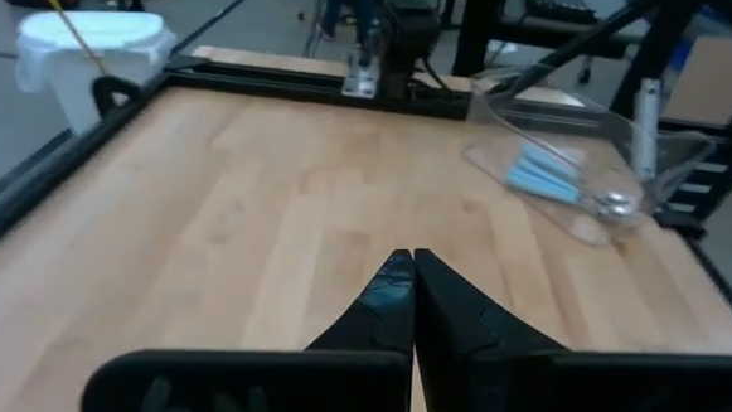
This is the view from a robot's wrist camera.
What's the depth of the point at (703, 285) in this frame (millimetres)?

431

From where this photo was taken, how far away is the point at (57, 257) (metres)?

0.387

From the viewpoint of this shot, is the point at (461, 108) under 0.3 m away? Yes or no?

no

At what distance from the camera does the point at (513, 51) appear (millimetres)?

997

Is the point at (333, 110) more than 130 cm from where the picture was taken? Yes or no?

no

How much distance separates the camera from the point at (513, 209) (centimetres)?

50.1

